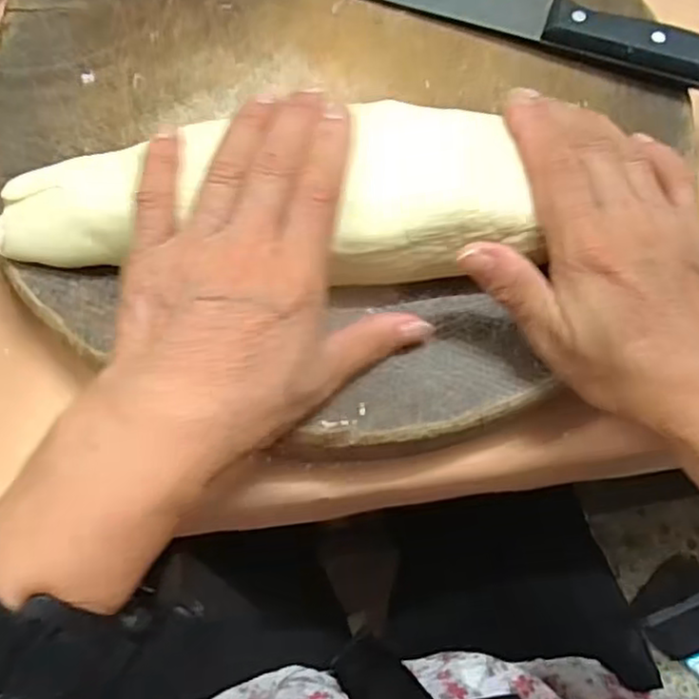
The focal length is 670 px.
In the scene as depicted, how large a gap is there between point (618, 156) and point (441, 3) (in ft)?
0.493

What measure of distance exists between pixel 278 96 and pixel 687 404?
0.201 meters

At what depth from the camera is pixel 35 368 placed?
1.060 ft

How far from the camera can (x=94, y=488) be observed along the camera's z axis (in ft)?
0.717

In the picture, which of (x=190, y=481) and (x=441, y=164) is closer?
(x=190, y=481)

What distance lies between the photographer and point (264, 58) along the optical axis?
0.342 metres

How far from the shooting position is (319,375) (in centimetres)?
25.5

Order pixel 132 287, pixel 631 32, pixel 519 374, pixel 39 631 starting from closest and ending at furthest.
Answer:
1. pixel 39 631
2. pixel 132 287
3. pixel 519 374
4. pixel 631 32

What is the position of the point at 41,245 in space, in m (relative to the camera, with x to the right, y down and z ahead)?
(-0.131, -0.045, 0.285)

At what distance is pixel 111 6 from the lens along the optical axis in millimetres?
351

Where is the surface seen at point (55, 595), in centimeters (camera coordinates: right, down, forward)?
(-8.9, 7.4, 20.9)

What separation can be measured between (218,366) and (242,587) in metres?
0.299

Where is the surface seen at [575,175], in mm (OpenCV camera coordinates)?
(90, -70, 263)

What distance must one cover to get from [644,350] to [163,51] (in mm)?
275

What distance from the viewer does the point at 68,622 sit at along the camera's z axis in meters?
0.210

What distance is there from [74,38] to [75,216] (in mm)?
126

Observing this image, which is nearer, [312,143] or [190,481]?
[190,481]

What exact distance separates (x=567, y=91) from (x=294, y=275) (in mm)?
198

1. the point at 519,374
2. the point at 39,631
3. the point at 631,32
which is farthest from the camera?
the point at 631,32

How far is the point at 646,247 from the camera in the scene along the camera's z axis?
25.6 cm

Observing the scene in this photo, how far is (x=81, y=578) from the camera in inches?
8.32

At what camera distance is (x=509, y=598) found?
0.515 m

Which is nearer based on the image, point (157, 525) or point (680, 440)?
point (157, 525)
